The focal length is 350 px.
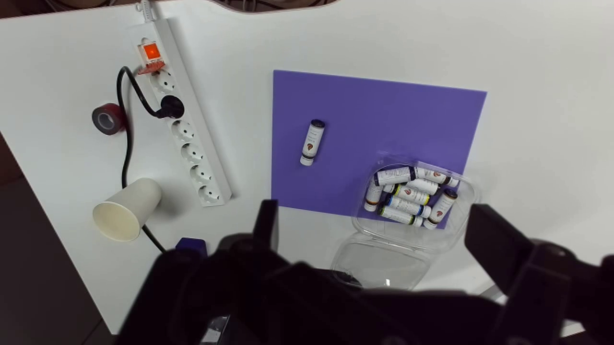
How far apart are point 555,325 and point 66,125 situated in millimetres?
784

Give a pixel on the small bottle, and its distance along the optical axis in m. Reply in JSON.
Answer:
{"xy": [311, 143], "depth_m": 0.580}

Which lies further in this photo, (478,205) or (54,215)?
(54,215)

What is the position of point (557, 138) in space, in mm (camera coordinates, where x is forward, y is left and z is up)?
(544, -383, 56)

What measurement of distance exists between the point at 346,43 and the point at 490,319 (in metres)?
0.49

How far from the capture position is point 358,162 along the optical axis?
609 mm

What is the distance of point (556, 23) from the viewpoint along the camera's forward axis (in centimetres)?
47.1

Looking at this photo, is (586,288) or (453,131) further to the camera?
(453,131)

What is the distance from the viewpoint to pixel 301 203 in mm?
669

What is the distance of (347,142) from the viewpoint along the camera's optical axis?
59.4 cm

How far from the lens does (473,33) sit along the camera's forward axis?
1.612 feet

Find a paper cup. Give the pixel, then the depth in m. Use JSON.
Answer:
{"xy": [139, 201], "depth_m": 0.634}

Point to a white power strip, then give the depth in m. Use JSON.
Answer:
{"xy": [191, 120], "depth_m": 0.578}

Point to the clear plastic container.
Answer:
(454, 230)

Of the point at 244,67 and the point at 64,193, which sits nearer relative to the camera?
the point at 244,67

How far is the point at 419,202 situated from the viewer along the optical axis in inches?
23.72

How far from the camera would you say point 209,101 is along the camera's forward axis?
596 mm

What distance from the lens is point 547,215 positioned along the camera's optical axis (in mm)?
610

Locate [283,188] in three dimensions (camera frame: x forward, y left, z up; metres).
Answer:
(0.658, 0.048, -0.026)

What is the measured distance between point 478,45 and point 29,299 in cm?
164.1

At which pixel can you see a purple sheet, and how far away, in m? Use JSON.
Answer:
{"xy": [335, 105], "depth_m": 0.567}

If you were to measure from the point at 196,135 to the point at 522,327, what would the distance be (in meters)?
0.58
